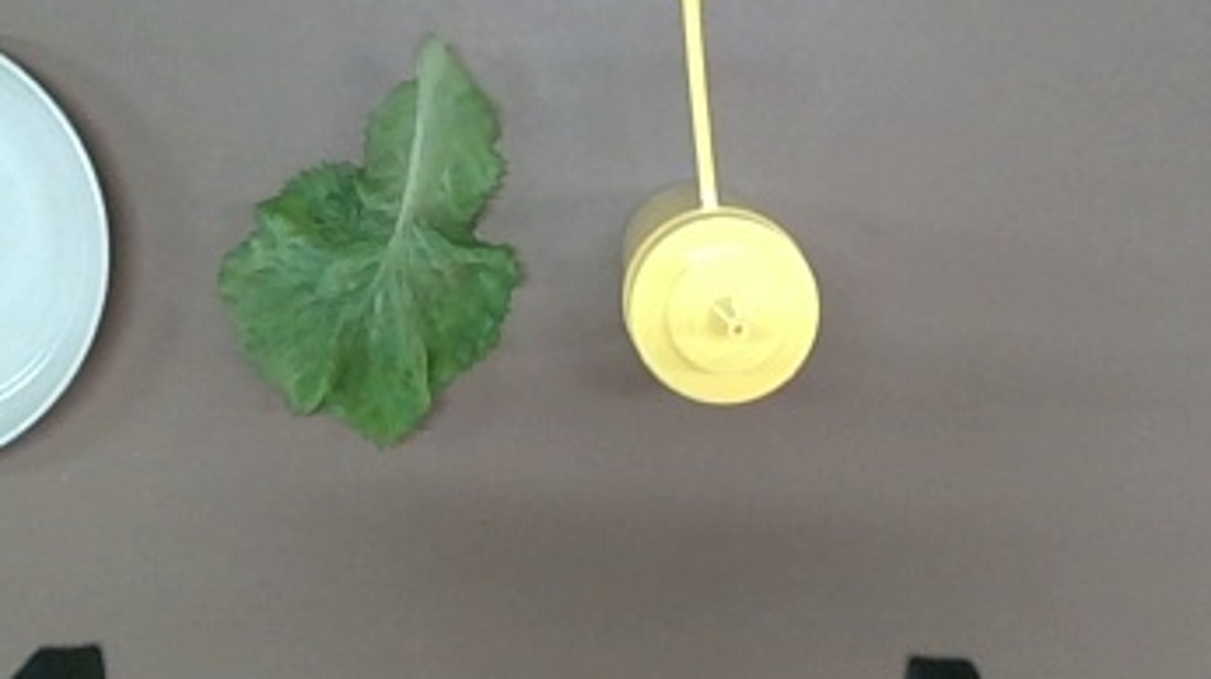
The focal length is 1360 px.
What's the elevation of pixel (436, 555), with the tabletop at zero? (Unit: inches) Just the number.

0.0

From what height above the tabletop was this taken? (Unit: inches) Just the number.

23.4

